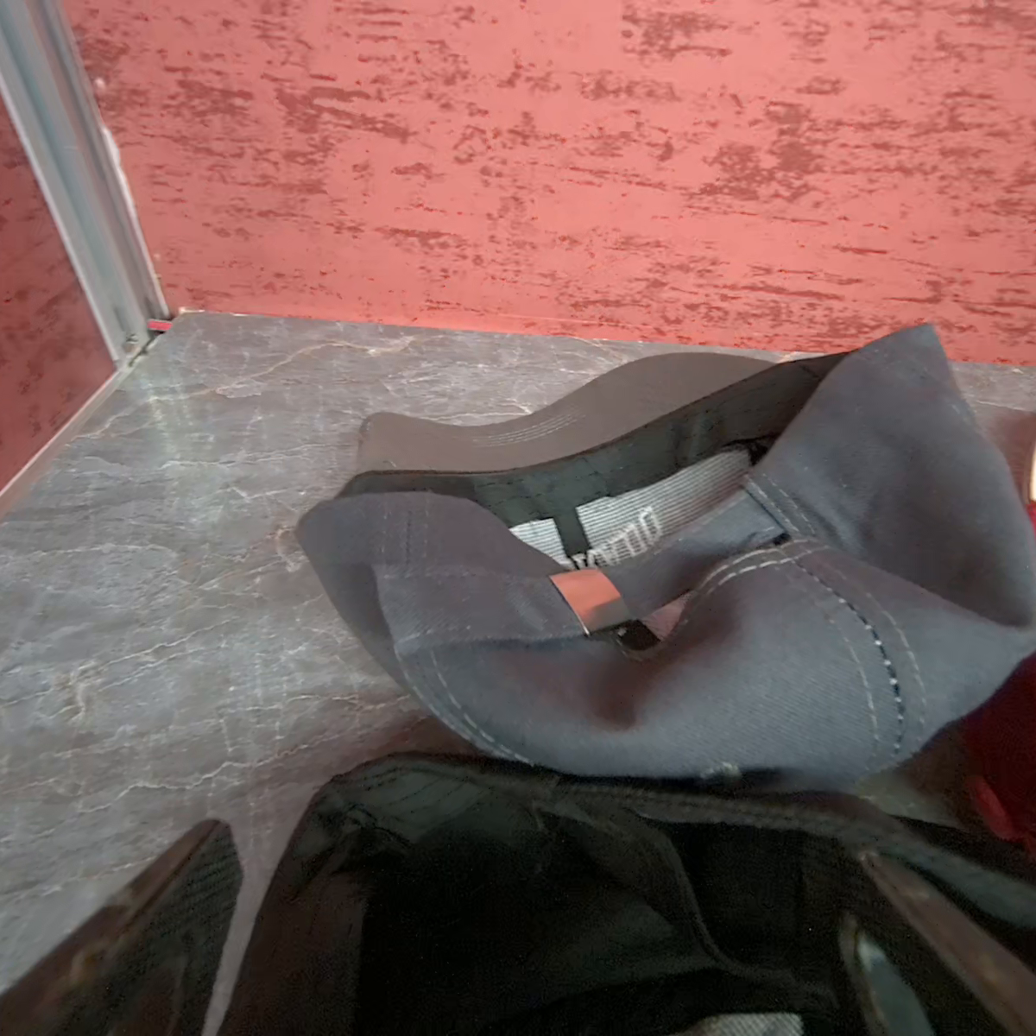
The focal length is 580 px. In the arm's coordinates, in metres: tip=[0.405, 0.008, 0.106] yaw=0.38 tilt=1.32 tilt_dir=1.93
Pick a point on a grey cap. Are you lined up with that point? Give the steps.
Grey cap: at (729, 628)
Going straight down, the gripper lands at: (496, 991)
Error right in the picture: about 0.042 m
Error up in the picture: about 0.036 m
Picture right, in the arm's axes = (cos(yaw), sin(yaw)) = (cos(0.38), sin(0.38)) = (0.929, 0.371)
Picture up, in the arm's axes = (-sin(yaw), cos(yaw)) = (-0.371, 0.929)
Move = error right * picture right + error up * picture up = 0.042 * (0.929, 0.371) + 0.036 * (-0.371, 0.929) = (0.026, 0.049) m
Goal = tip + move = (0.405, 0.008) + (0.026, 0.049) = (0.431, 0.057) m
Distance to move = sqrt(0.026^2 + 0.049^2) = 0.055 m
Lined up (within 0.02 m)? 0.055 >= 0.02, so no
